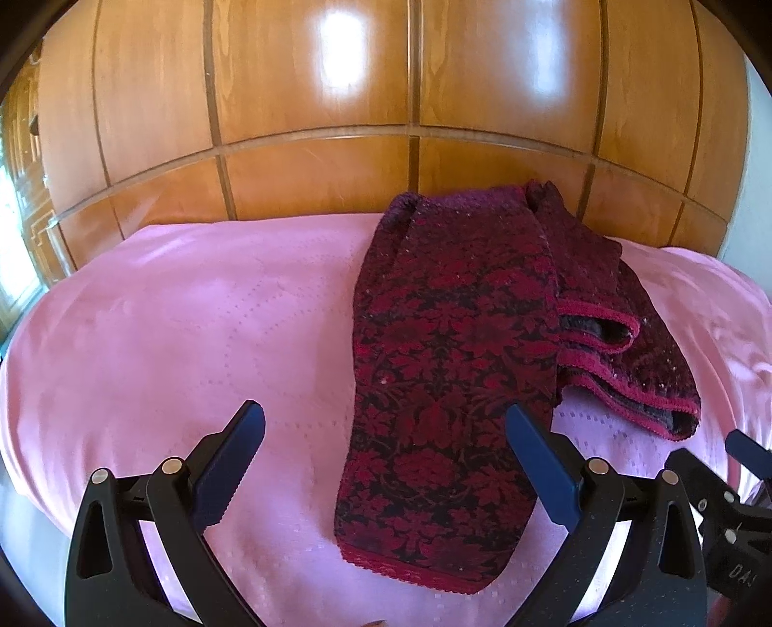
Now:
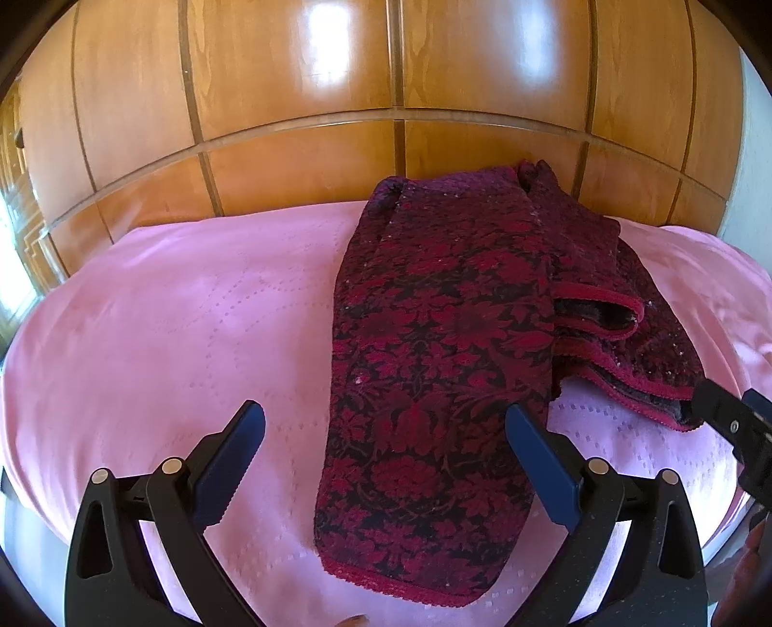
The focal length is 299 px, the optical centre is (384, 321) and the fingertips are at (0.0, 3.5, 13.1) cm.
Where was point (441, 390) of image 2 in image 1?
[459, 391]
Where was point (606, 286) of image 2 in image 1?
[605, 305]
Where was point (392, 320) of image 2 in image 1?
[415, 328]
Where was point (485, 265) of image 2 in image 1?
[499, 282]
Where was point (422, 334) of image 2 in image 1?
[443, 342]
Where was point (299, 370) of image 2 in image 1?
[318, 372]
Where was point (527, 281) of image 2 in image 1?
[536, 297]
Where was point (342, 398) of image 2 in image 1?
[367, 397]
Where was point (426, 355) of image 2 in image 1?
[446, 360]
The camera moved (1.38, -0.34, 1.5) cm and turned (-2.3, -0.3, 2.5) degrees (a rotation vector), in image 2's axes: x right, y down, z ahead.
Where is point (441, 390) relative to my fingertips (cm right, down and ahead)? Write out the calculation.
Same point in image 1: (459, 391)
Lens distortion: small
With the camera's turn undone = (459, 391) rotated by (2.3, 0.3, -2.5) degrees = (463, 375)
Shift in x = 463 - 441 = 22 px
Pixels from centre = 463 - 384 = 79 px
Depth = (focal length * move right - pixels from centre * move ahead) / shift = (299 * 1.38 - 79 * 1.5) / 22 = (412.62 - 118.5) / 22 = 294.12 / 22 = 13.4 cm
Right of the camera = (x - centre x) * depth / focal length = (441 - 384) * 13.4 / 299 = 2.6 cm
Down from the camera = (y - centre y) * depth / focal length = (390 - 321) * 13.4 / 299 = 3.1 cm
Offset = (right, down, depth) - fingertips = (2.6, 3.1, 13.4) - (0.0, 3.5, 13.1) = (2.6, -0.4, 0.3) cm
Between the fingers? maybe
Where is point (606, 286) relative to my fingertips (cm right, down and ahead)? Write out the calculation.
Same point in image 1: (605, 305)
Lens distortion: too large to triangulate
Depth by eye: about 13.7 cm
Right of the camera: about 12.9 cm
Down from the camera: about -2.0 cm
Offset = (right, down, depth) - fingertips = (12.9, -2.0, 13.7) - (0.0, 3.5, 13.1) = (12.9, -5.5, 0.6) cm
Between the fingers? no
